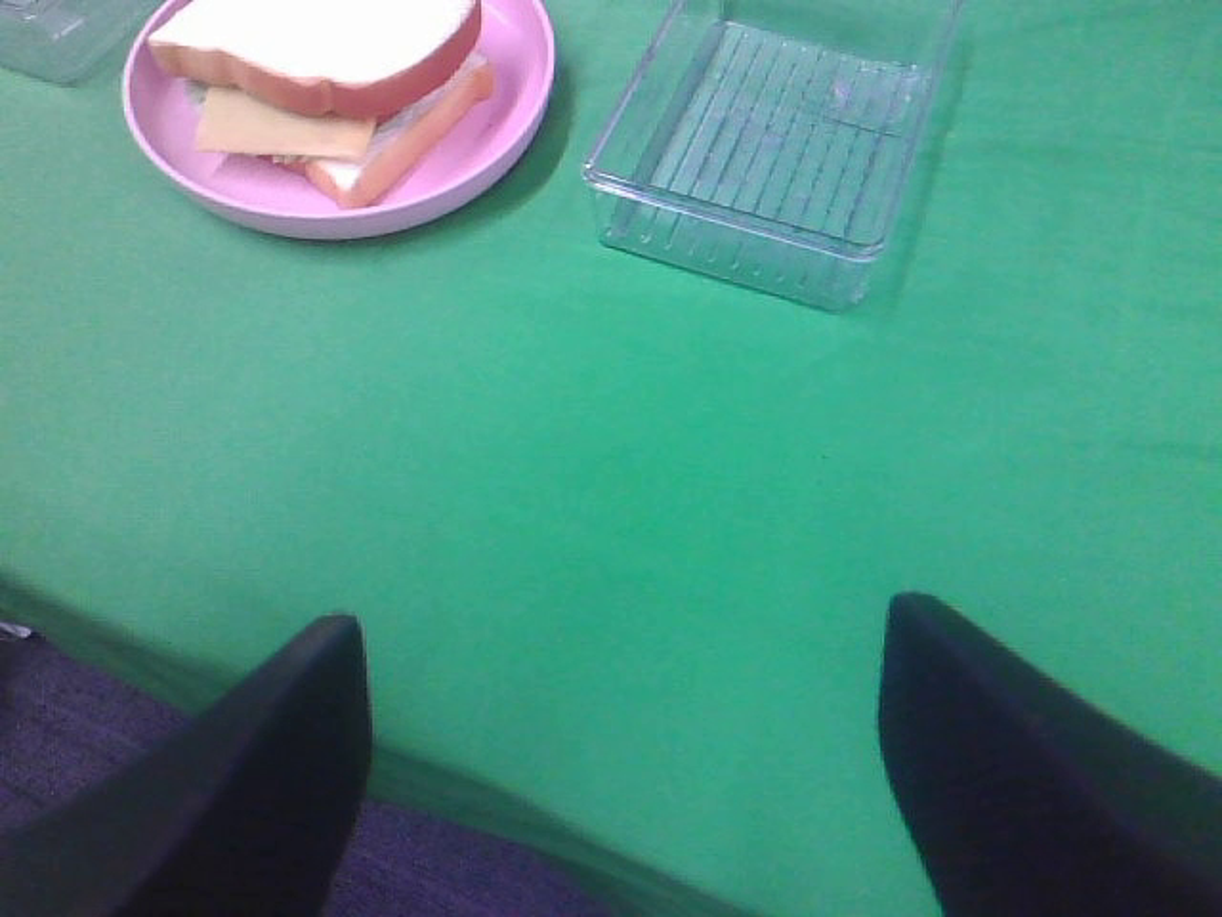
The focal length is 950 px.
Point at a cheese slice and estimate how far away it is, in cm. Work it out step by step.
Location: (239, 123)
Endpoints: (201, 117), (372, 135)
Apparent size = √((372 − 201)² + (135 − 117)²) = 172 px
Actual size ≈ 8.5 cm
Distance = focal length × actual size / apparent size = 950 × 8.5 / 172 = 46.9 cm
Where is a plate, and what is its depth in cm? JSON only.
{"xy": [252, 191], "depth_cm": 45.2}
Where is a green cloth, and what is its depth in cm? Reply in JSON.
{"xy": [617, 497], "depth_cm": 38.3}
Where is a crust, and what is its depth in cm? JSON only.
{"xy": [308, 96], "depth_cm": 42.4}
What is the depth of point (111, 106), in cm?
49.4
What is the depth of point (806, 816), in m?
0.323
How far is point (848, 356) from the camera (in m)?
0.418
